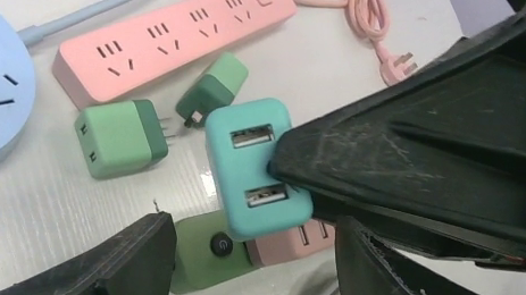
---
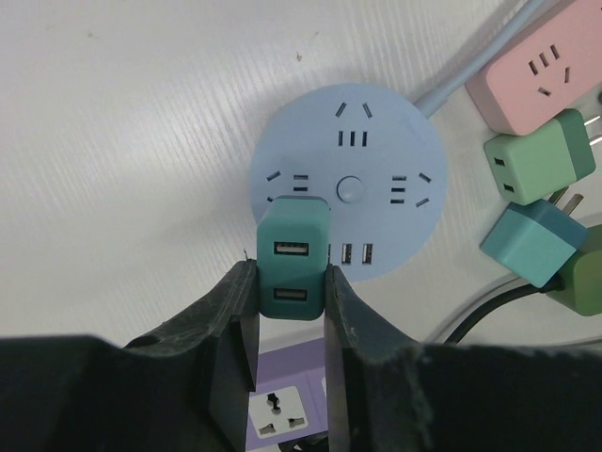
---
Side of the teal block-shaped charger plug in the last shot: right.
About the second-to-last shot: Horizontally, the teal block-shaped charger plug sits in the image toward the left.
